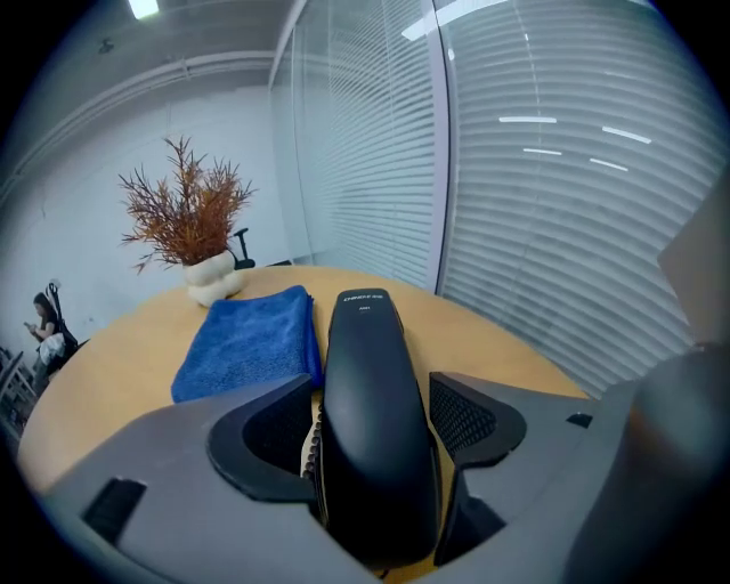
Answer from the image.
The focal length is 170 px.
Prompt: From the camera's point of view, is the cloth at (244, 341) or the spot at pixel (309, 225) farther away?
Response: The spot at pixel (309, 225)

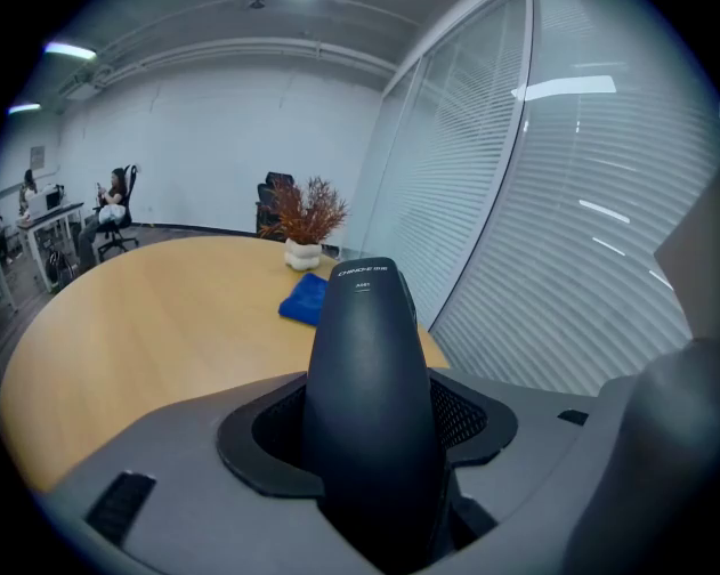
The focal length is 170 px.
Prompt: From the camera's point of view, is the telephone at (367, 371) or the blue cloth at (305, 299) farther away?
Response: The blue cloth

